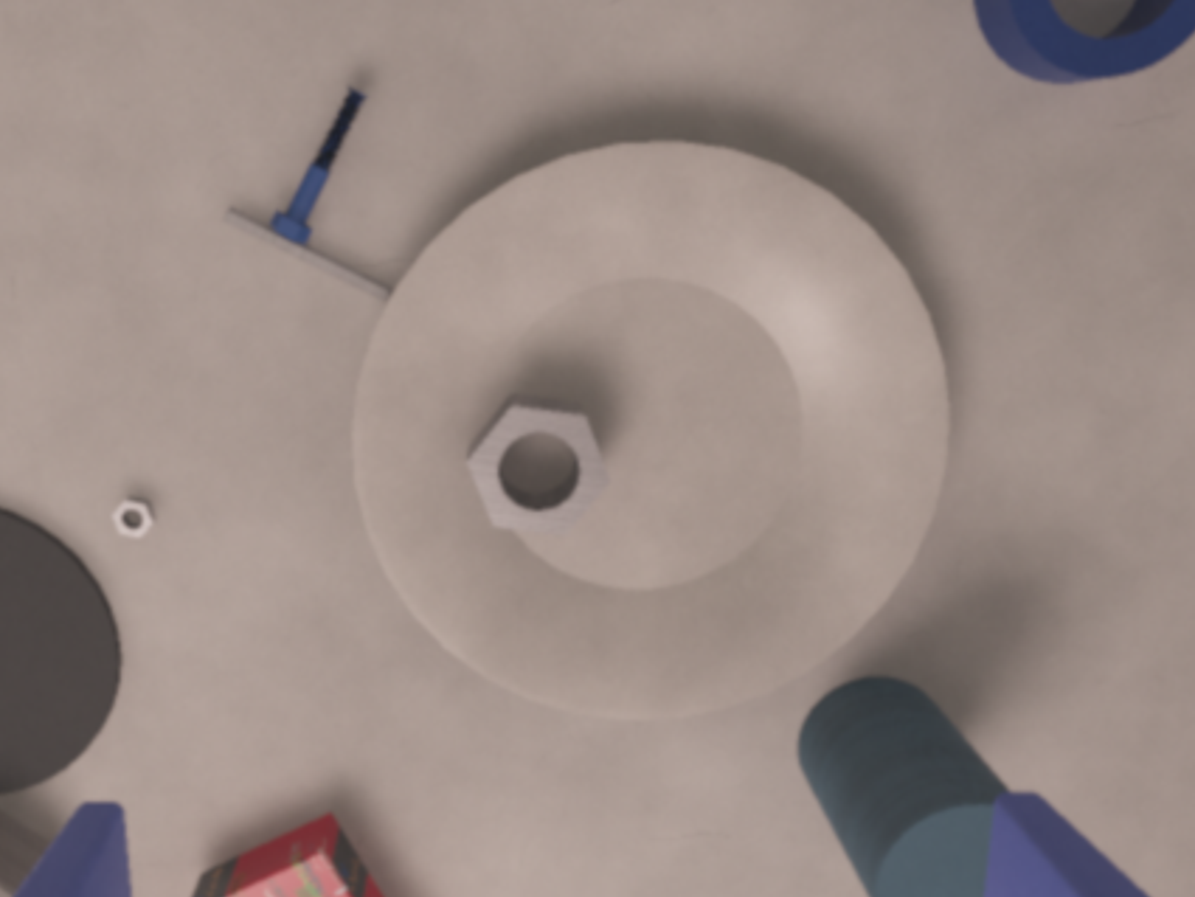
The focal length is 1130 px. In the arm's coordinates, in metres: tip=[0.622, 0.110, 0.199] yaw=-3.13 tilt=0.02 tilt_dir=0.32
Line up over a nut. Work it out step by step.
Nut: at (538, 504)
Spot straight below the gripper: (511, 444)
Error right in the image ≈ 0.007 m
Error up in the image ≈ -0.013 m
Image right, in the arm's axes = (cos(yaw), sin(yaw)) = (cos(-3.13), sin(-3.13)) = (-1.000, -0.012)
Image up, in the arm's axes = (-sin(yaw), cos(yaw)) = (0.012, -1.000)
Move = error right · image right + error up · image up = 0.007 · (-1.000, -0.012) + (-0.013) · (0.012, -1.000) = (-0.007, 0.013) m
New position = tip + move = (0.622, 0.110) + (-0.007, 0.013) = (0.615, 0.123) m
Length of the move = √((-0.007)² + 0.013²) = 0.015 m
Lined up before moving (within 0.02 m)? 0.015 < 0.02, so yes
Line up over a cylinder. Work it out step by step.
Cylinder: at (906, 814)
Spot straight below the gripper: (511, 444)
Error right in the image ≈ 0.091 m
Error up in the image ≈ -0.075 m
Image right, in the arm's axes = (cos(yaw), sin(yaw)) = (cos(-3.13), sin(-3.13)) = (-1.000, -0.012)
Image up, in the arm's axes = (-sin(yaw), cos(yaw)) = (0.012, -1.000)
Move = error right · image right + error up · image up = 0.091 · (-1.000, -0.012) + (-0.075) · (0.012, -1.000) = (-0.092, 0.074) m
New position = tip + move = (0.622, 0.110) + (-0.092, 0.074) = (0.530, 0.184) m
Length of the move = √((-0.092)² + 0.074²) = 0.118 m
Lined up before moving (within 0.02 m)? 0.118 ≥ 0.02, so no
